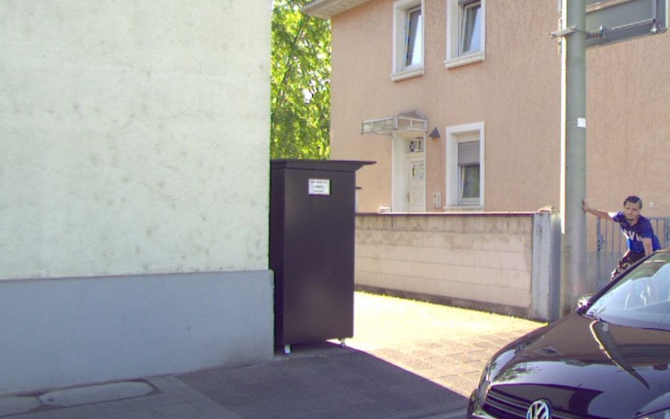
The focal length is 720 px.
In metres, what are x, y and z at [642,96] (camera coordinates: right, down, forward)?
(5.44, -1.93, 12.15)

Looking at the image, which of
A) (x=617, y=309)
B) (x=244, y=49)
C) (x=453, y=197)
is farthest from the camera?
(x=453, y=197)

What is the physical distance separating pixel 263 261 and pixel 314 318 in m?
0.84

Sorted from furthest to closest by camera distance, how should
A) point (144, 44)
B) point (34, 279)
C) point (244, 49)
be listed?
point (244, 49), point (144, 44), point (34, 279)

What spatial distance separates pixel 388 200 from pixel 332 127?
3.48 meters

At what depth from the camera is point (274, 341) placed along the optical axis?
8.09 m

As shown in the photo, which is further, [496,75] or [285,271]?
[496,75]

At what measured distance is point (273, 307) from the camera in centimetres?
737

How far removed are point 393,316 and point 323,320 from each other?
7.62ft

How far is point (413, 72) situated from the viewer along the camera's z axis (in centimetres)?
1784

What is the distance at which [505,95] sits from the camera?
49.4 ft

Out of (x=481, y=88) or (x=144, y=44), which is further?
(x=481, y=88)

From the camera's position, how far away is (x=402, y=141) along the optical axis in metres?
18.6

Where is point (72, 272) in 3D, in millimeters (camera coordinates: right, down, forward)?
(-2176, 521, 6515)

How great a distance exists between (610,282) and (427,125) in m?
13.1

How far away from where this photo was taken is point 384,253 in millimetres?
12975

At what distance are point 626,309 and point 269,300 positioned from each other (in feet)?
12.8

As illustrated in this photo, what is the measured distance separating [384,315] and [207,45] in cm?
453

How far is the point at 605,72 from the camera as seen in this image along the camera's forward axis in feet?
42.2

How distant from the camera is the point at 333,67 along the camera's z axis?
2128 cm

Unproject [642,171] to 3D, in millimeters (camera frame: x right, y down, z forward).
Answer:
(5428, -657, 12154)

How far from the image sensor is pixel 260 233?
7.37 metres

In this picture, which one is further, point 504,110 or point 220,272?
point 504,110
